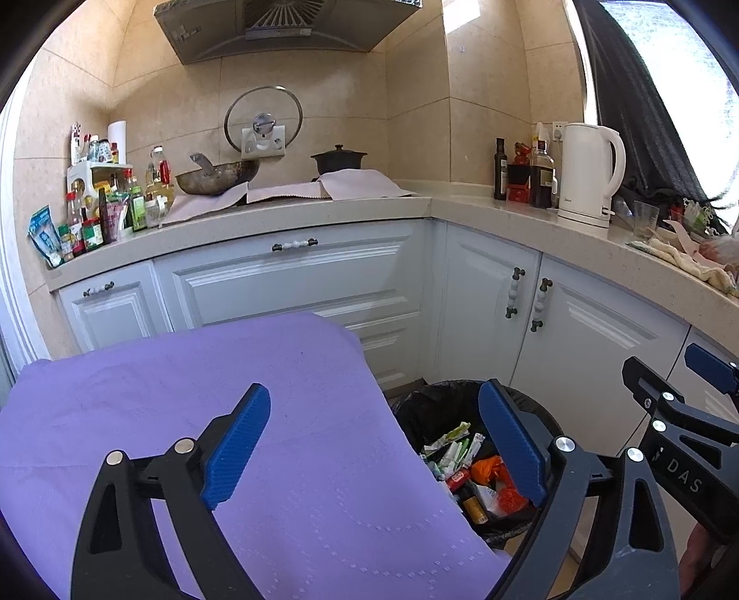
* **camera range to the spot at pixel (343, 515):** 18 centimeters.
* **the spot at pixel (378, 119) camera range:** 111 centimeters.
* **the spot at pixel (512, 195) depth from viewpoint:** 92 centimeters.
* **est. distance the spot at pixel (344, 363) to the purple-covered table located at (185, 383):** 23 centimeters.
